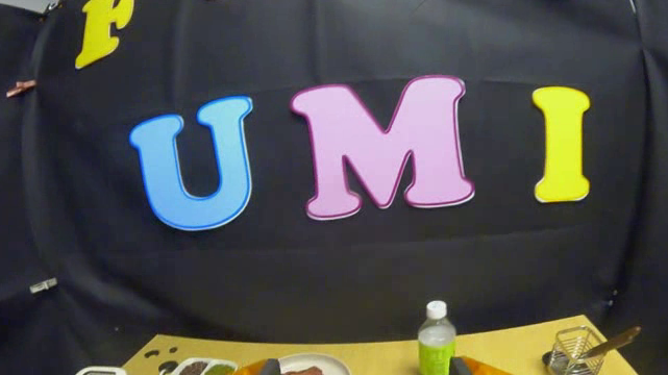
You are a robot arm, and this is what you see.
Query: What is the depth value of the point at x=446, y=121? Tell me briefly.
Result: Roughly 0.638 metres.
Query: How far into the scene is the point at x=356, y=133, counting from the camera? Tell me briefly.
Result: Its depth is about 0.667 metres.
Query: Can you measure the point at x=525, y=158 to the point at x=613, y=323? Tell me briefly.
Result: The distance is about 0.610 metres.
Query: In this picture, how far from the camera is the point at x=542, y=71? Tell me briefly.
Result: 0.597 metres from the camera.
